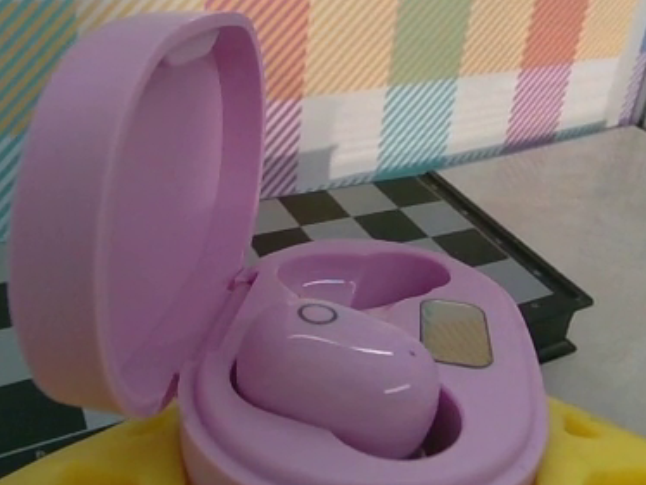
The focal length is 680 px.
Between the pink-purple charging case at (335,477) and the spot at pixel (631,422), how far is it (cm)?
39.1 cm

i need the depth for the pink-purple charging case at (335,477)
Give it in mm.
58 mm

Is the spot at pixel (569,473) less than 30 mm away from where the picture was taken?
nope

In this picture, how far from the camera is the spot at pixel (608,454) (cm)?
7.0 cm

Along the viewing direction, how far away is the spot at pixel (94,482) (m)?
0.070 m

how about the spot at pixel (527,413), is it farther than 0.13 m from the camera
nope

